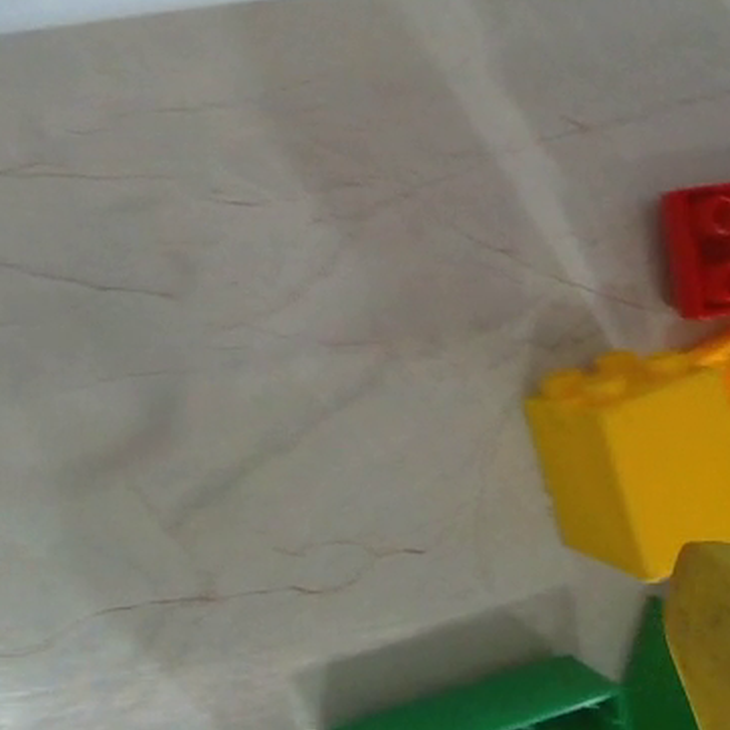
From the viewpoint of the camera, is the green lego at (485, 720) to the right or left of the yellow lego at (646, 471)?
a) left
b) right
a) left
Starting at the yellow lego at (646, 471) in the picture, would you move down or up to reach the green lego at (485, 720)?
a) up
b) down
b) down
